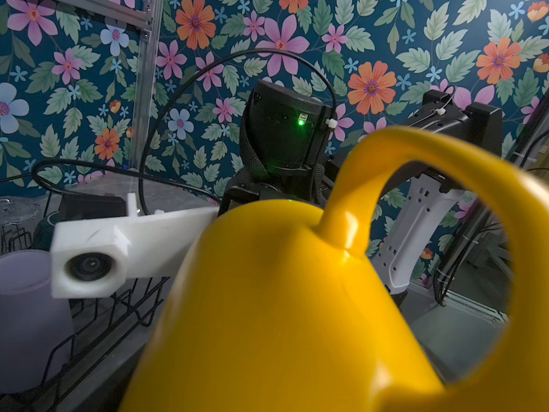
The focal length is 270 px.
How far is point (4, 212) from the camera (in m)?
0.39
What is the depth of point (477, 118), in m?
0.33
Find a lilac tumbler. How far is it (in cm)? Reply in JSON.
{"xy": [22, 320], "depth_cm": 26.4}
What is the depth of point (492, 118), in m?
0.32
